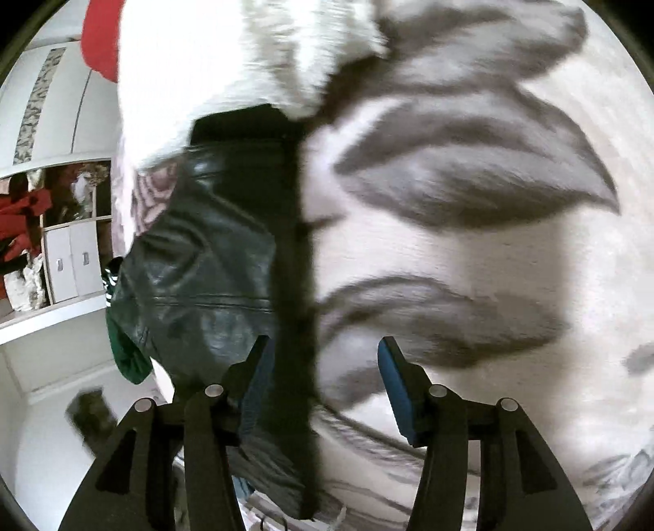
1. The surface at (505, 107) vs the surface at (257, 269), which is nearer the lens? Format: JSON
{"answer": "surface at (505, 107)"}
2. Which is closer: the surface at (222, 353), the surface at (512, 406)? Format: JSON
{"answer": "surface at (512, 406)"}
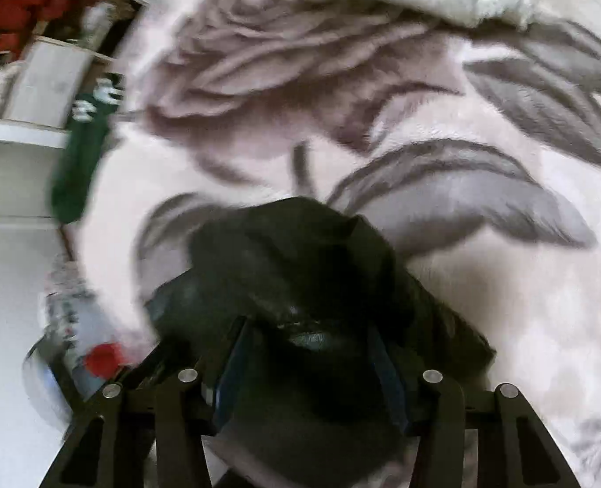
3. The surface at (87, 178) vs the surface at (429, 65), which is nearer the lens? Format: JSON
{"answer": "surface at (429, 65)"}
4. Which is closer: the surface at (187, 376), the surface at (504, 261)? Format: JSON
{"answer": "surface at (187, 376)"}
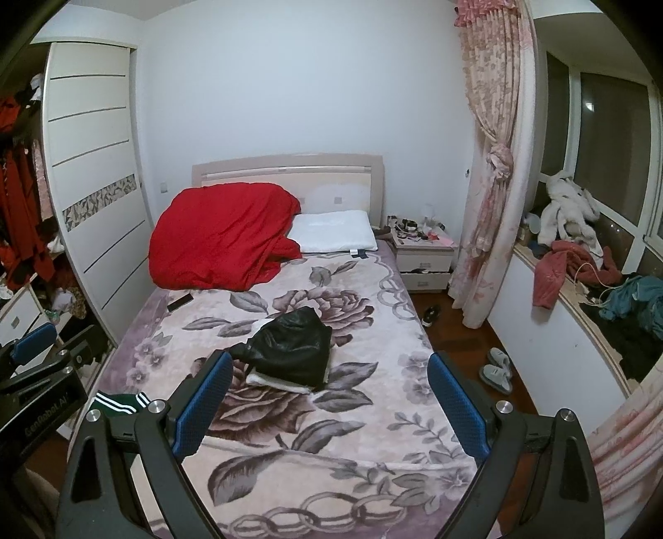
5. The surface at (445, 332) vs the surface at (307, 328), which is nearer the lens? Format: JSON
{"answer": "surface at (307, 328)"}
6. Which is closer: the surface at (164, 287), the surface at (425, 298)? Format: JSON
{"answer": "surface at (164, 287)"}
